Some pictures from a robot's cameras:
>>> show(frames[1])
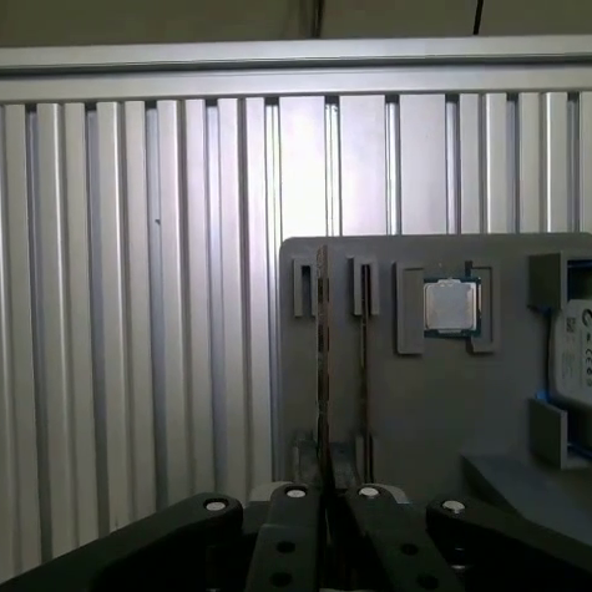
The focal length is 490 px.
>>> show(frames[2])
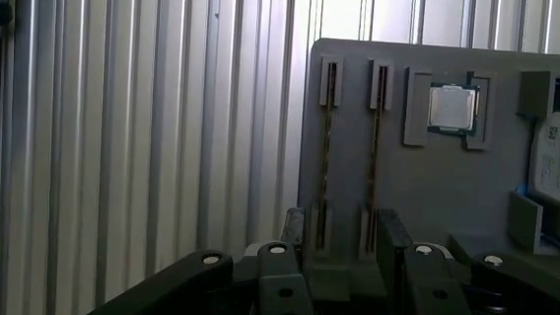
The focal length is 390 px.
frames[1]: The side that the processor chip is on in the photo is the right.
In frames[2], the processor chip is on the right.
